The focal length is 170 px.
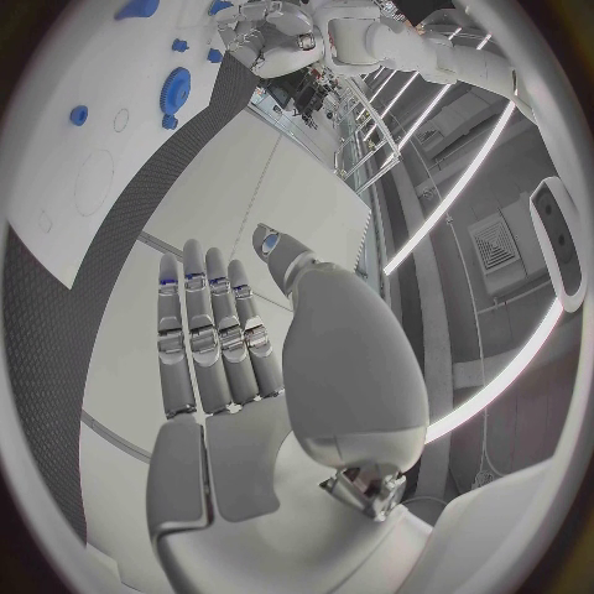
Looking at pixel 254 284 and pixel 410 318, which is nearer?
pixel 254 284

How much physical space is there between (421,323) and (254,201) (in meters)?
2.256

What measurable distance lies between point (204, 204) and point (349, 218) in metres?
0.989

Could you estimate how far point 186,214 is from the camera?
0.785 metres

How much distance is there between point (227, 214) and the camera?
2.981 ft

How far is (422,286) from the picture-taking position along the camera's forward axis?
6.294 feet

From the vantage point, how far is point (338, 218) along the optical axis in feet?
3.690

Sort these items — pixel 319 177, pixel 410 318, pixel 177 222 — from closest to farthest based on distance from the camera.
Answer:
pixel 177 222, pixel 319 177, pixel 410 318

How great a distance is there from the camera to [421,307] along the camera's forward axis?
1871 mm

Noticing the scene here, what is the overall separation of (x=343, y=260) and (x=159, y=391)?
4.451ft

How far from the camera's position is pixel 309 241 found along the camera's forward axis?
108.5 centimetres

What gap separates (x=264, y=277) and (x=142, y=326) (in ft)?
2.399

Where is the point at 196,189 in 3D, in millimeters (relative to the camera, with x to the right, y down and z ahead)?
(-545, -491, 789)

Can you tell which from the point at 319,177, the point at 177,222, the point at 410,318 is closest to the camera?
the point at 177,222

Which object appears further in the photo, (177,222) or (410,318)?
(410,318)

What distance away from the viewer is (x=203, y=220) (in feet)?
2.772

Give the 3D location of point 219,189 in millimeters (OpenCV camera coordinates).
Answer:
(-425, -509, 859)

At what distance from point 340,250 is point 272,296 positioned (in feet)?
1.847

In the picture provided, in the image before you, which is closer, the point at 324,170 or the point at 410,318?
the point at 324,170

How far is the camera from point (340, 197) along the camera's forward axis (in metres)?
1.103

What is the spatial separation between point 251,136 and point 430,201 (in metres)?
2.865

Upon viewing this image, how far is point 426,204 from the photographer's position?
6.892 ft

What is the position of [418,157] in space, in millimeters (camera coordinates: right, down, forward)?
(2571, -2254, 2329)
